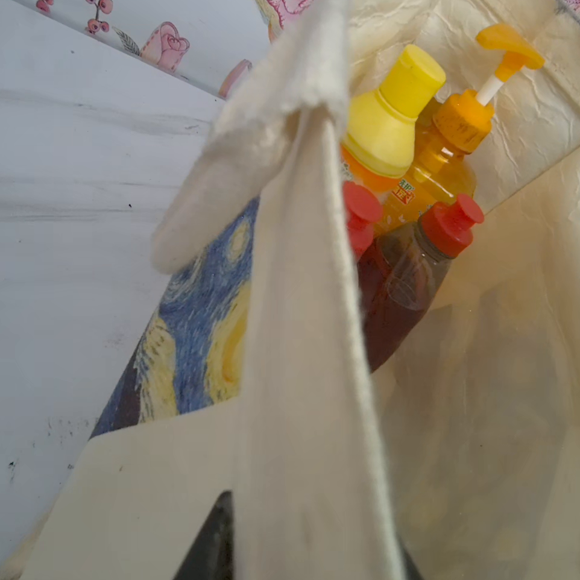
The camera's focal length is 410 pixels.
How far should I advance the hand so its fingertips are level with the red cap located at [447, 221]? Tell me briefly.
Something like 151 millimetres.
How much higher or lower than the tool line is the red cap located at [447, 221], as seen by the wrist camera? Tell me briefly.
Estimate: 17 millimetres up.
Give the straight-line distance between the dark-red bottle located at [403, 266] and the tool tip. Tell me briefly.
About 166 millimetres from the dark-red bottle located at [403, 266].
How much should the end effector move right or left, up or down, and forward or back to get to the yellow cap located at [495, 37]? Answer in a sentence.
You'd move 106 millimetres right, 101 millimetres up and 190 millimetres forward.
Check: the red cap located at [447, 221] lies to the left of the end effector? Write 1 for yes and 0 for no.
0
